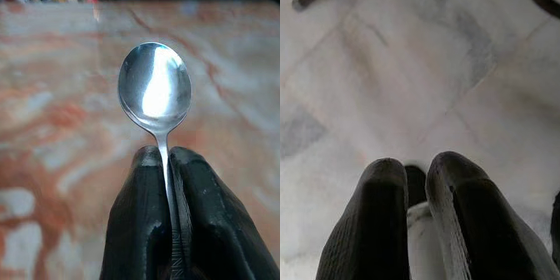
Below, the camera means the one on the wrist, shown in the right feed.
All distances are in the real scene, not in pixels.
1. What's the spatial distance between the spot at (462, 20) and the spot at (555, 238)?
45.1 centimeters
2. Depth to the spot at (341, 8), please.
67.8 centimeters
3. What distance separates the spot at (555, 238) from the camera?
63.7 centimeters
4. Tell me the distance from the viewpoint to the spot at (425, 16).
68.3 centimeters
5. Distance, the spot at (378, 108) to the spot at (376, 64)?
8.9 centimeters
